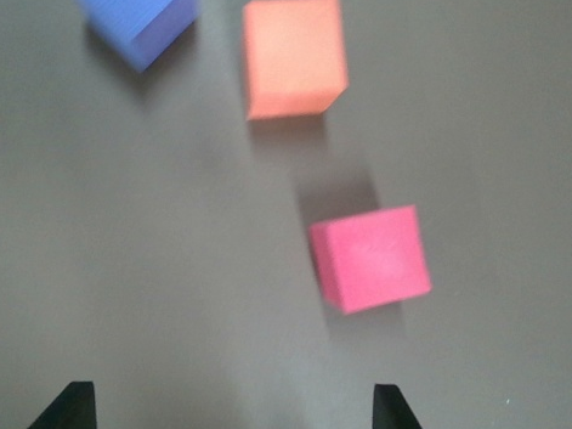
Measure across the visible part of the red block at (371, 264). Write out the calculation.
Real size ≈ 6.2 cm
Edges: (361, 214), (379, 304)
Size in the image = √((379 - 361)² + (304 - 214)²) = 92 px
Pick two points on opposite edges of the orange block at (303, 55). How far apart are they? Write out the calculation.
Real size ≈ 6.5 cm
Edges: (245, 60), (343, 53)
Size in the image = √((343 - 245)² + (60 - 53)²) = 98 px
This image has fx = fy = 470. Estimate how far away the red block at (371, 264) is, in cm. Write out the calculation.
Distance = focal length × real size / size in the image = 470 × 6.2 / 92 = 31.7 cm
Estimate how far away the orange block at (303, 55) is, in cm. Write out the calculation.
Distance = focal length × real size / size in the image = 470 × 6.5 / 98 = 31.2 cm
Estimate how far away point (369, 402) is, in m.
0.376
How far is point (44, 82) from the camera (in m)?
0.349
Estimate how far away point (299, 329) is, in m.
0.370
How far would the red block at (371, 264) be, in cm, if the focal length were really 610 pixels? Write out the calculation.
Distance = focal length × real size / size in the image = 610 × 6.2 / 92 = 41.1 cm
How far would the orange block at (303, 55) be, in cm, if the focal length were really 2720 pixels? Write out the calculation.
Distance = focal length × real size / size in the image = 2720 × 6.5 / 98 = 180.4 cm
